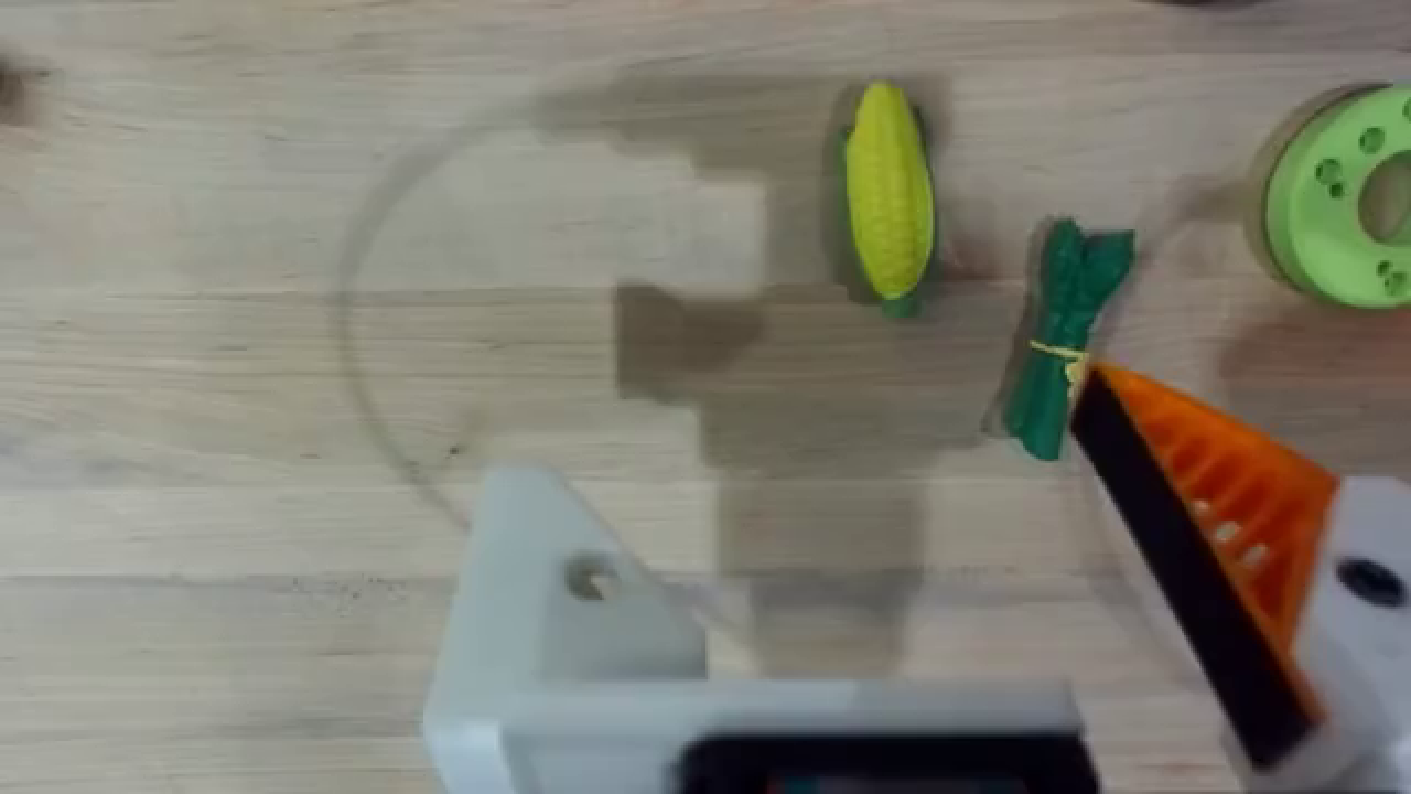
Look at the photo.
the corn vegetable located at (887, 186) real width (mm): 36
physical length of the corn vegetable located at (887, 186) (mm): 100
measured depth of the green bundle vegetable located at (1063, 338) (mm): 353
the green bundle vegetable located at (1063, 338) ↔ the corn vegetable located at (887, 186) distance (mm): 105
